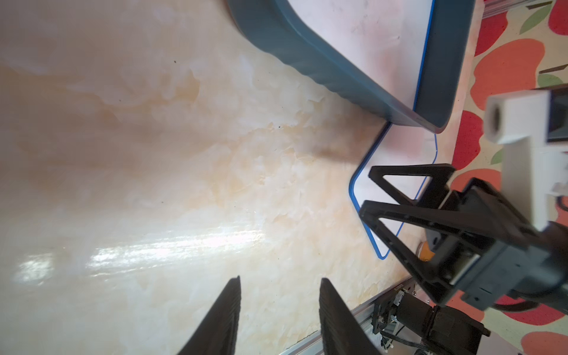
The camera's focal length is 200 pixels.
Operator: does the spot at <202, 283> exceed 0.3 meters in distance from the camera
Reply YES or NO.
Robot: NO
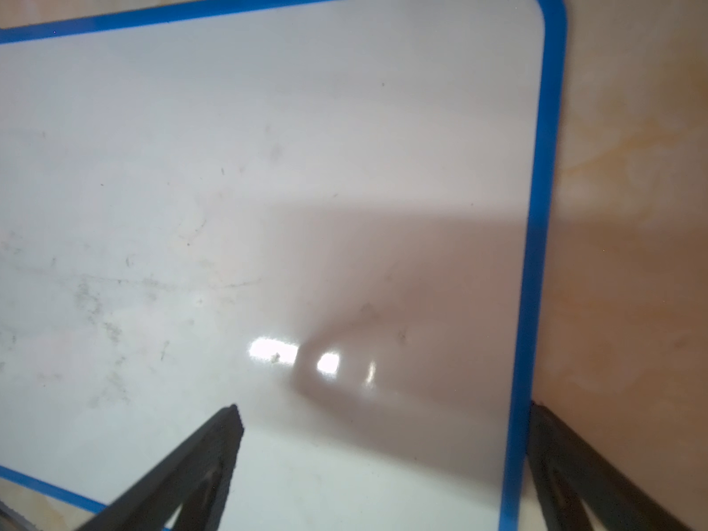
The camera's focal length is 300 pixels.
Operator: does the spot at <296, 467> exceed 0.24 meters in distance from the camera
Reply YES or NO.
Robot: NO
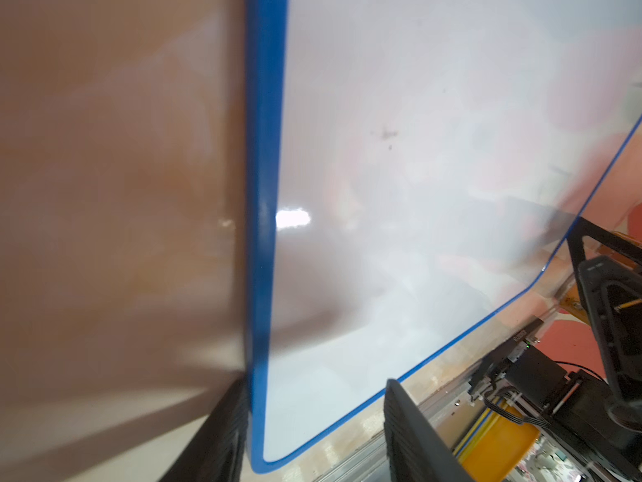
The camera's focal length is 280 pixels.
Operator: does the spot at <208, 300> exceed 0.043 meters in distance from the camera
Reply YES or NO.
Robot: YES
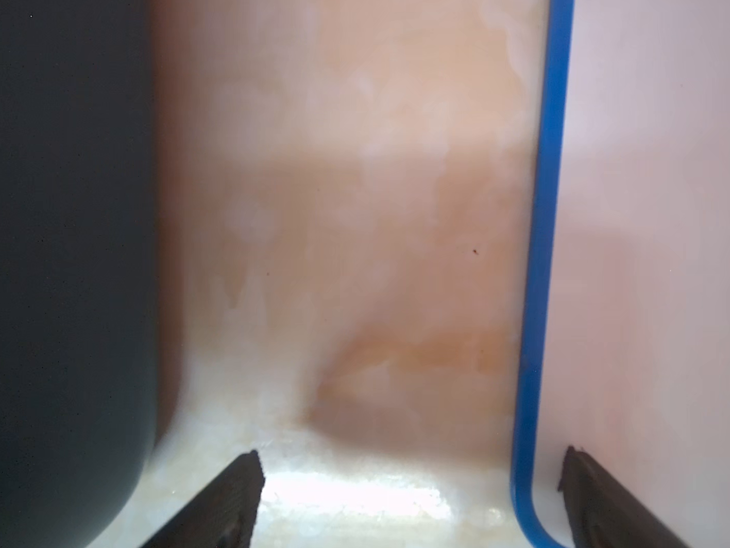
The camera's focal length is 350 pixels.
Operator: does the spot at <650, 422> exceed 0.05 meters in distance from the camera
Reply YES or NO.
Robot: YES
